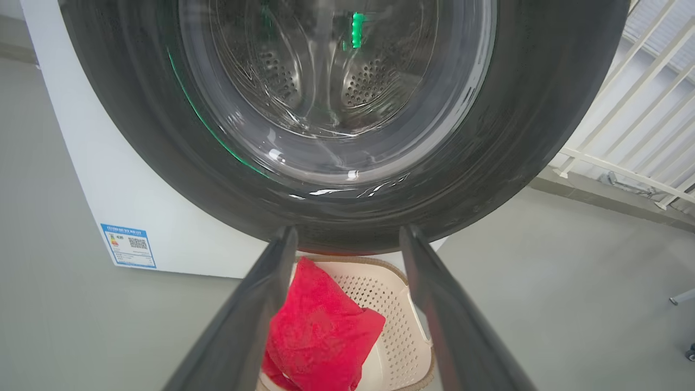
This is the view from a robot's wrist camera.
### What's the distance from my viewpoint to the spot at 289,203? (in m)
0.362 m

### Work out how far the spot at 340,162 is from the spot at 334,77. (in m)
0.112 m

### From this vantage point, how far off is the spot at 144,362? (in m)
0.393 m

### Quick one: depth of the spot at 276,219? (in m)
0.367 m

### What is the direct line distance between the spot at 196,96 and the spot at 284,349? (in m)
0.352 m

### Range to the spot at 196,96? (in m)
0.286 m

